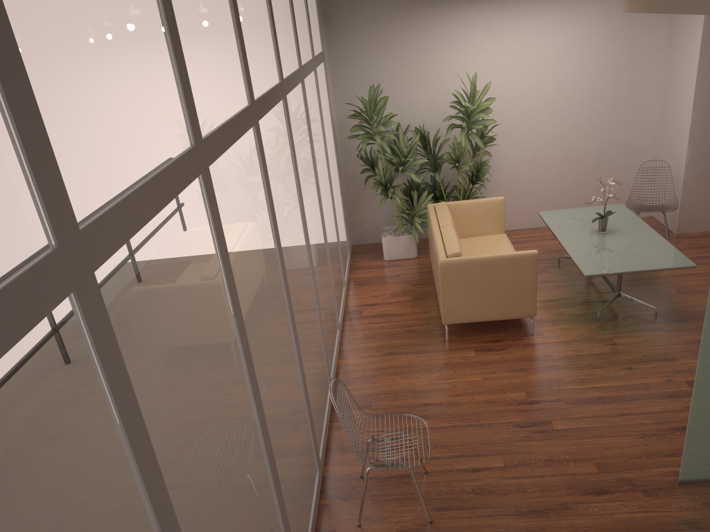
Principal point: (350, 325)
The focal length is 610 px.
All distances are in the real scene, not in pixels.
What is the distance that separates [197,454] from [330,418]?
296 centimetres

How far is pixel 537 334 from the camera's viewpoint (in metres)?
5.65

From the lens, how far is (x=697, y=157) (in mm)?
6935

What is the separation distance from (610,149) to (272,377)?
6335 millimetres

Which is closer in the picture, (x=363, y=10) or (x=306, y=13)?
(x=306, y=13)

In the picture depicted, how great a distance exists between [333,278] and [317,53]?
2.29 meters

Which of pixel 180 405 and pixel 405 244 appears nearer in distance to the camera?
pixel 180 405

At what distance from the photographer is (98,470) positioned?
1.34m

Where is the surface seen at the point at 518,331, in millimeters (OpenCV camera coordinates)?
(1571, 57, 5733)

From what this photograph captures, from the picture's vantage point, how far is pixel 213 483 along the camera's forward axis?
81.0 inches

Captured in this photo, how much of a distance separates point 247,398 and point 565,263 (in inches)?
212

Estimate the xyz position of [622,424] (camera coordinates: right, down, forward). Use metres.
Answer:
(1.95, 0.71, 4.37)

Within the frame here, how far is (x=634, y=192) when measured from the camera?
786 centimetres

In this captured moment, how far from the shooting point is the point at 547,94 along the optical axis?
7.36 m

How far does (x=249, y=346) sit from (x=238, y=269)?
34 cm

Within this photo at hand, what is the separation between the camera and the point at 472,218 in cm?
691

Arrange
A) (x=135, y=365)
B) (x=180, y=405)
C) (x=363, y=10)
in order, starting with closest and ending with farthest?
(x=135, y=365), (x=180, y=405), (x=363, y=10)

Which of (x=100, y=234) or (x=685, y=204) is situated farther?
(x=685, y=204)

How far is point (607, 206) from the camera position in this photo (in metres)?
6.87

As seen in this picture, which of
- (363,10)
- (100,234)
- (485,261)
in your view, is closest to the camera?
(100,234)

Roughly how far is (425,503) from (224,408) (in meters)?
1.92

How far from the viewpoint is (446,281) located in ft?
17.9

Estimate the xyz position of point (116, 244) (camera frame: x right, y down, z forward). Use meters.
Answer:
(-0.57, -0.20, 1.50)
